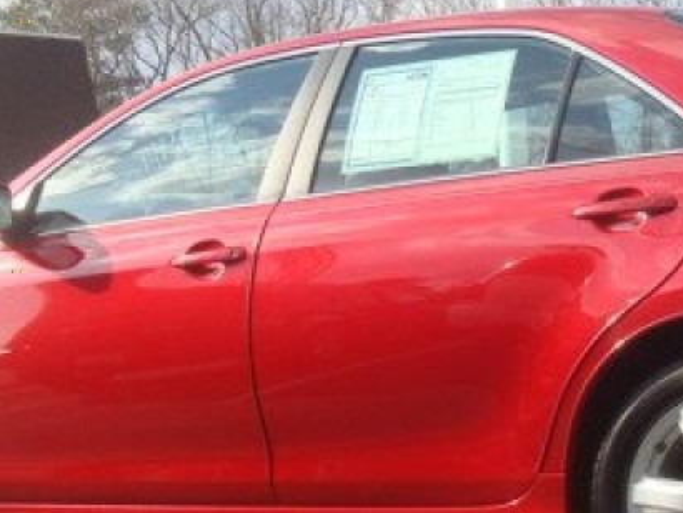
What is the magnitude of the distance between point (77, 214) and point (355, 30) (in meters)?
1.00

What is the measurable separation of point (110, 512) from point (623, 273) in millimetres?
1694

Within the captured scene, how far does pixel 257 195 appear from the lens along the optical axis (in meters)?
4.72

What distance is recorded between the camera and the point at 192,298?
182 inches

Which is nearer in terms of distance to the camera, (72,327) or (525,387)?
(525,387)

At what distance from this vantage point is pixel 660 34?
425 centimetres

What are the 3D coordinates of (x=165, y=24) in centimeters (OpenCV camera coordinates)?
(-483, -644, 4970)

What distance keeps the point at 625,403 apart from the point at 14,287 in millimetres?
1915

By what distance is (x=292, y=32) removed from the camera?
44905 millimetres

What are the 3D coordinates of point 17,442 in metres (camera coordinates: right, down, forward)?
(-0.90, 0.52, 5.02)

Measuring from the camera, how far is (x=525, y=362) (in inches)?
161

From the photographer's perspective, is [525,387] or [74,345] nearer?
[525,387]

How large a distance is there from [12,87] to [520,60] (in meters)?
38.9

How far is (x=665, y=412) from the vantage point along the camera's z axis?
12.8 feet

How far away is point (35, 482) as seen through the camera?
16.4ft

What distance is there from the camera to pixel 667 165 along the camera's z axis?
158 inches

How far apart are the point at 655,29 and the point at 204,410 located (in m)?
1.52

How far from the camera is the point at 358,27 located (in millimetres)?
4963

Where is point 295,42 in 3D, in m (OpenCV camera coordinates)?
(-0.12, -0.59, 4.91)

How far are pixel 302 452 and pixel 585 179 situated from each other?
102 cm
